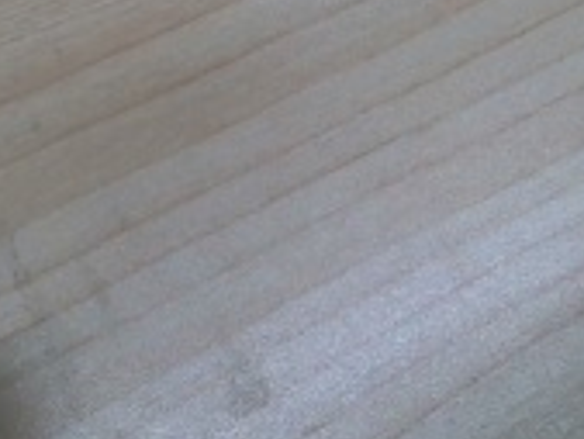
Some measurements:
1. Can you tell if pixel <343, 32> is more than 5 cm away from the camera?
yes
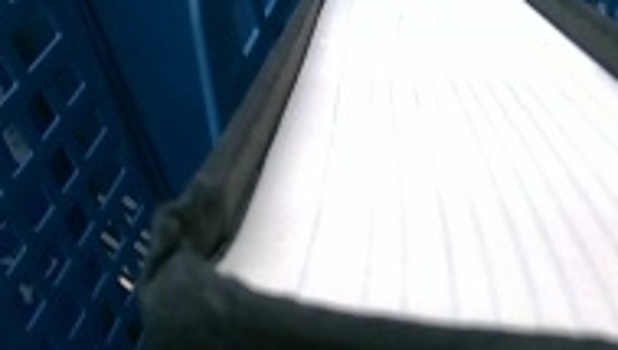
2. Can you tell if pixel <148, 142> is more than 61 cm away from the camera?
no
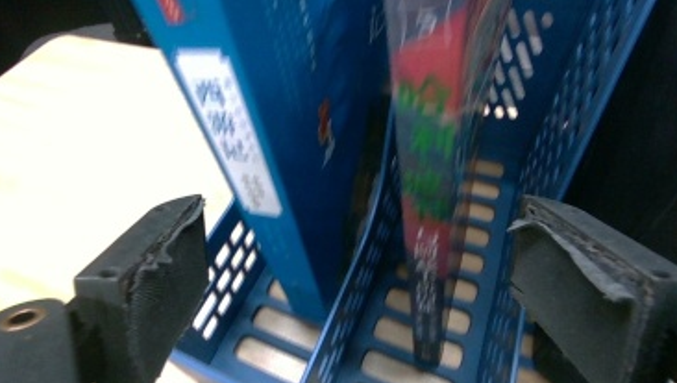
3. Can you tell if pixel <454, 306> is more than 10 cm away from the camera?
yes
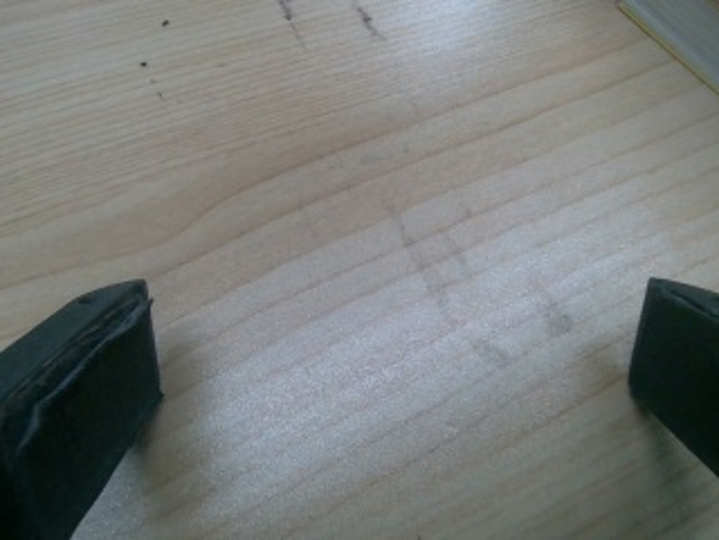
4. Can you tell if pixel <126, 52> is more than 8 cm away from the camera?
yes
